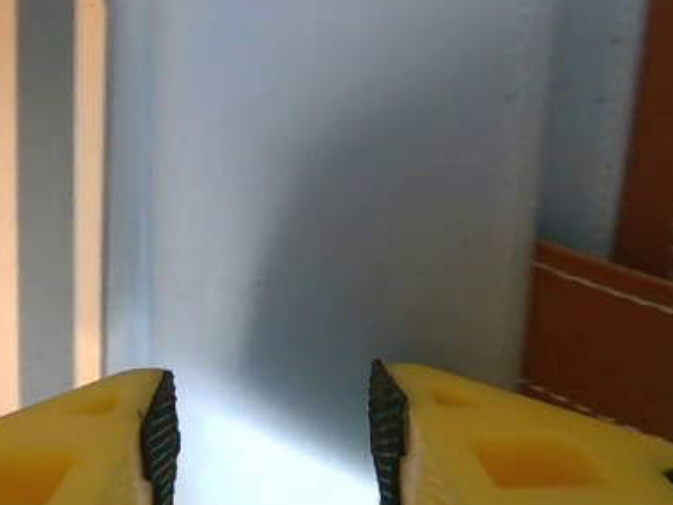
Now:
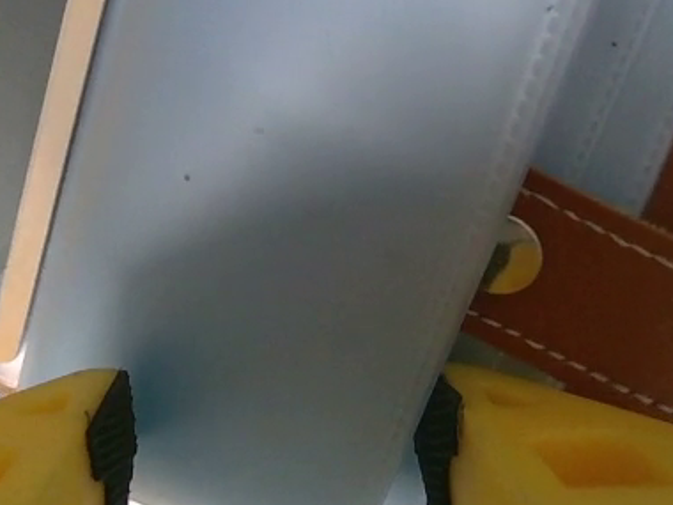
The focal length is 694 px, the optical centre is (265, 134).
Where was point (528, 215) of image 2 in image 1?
moved
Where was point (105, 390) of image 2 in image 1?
on the gripper
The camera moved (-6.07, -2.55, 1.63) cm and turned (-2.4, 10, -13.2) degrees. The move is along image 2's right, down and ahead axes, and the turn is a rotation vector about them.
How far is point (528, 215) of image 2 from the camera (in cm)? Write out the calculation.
Match in image 1: it moved, so can't triangulate
Depth ~ 8.4 cm
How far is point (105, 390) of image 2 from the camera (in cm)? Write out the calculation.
Match in image 1: it moves with the camera, so can't triangulate
Depth ~ 8.2 cm
